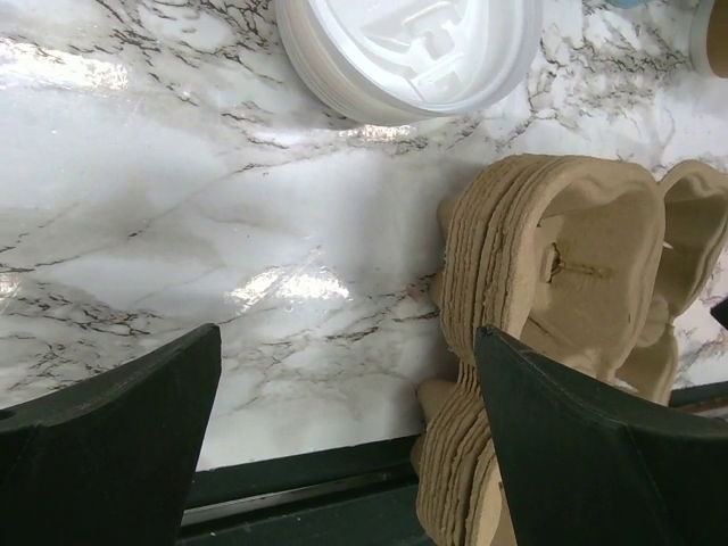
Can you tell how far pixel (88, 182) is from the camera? About 0.163m
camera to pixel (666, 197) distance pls About 0.293m
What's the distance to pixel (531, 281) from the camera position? About 0.175m
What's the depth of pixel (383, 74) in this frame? About 0.151m
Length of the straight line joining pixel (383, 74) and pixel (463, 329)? About 0.111m
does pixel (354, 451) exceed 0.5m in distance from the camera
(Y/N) N
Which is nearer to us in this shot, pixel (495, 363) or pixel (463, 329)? Pixel (495, 363)
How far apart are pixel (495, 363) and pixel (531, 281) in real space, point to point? About 0.059m
